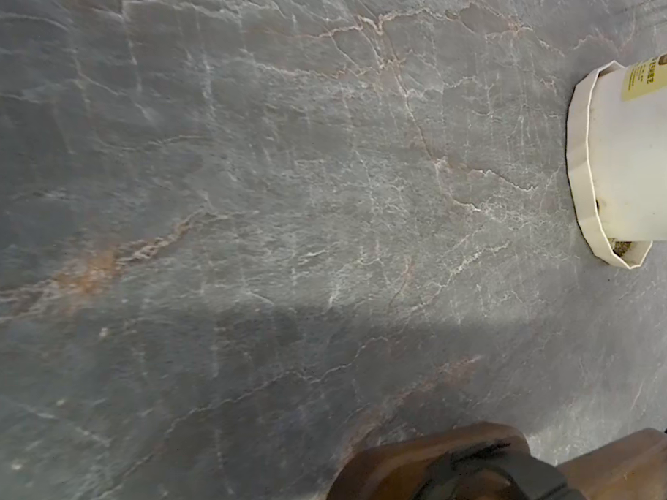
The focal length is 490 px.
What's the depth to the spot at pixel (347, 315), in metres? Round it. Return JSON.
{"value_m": 0.21}
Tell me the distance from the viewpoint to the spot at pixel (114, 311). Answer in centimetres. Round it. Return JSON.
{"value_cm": 17}
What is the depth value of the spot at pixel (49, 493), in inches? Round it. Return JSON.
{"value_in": 6}
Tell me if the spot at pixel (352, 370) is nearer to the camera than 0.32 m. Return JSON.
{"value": true}
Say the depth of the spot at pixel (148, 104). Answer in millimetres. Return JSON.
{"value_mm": 175}
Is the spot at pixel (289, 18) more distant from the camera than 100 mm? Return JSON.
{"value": true}
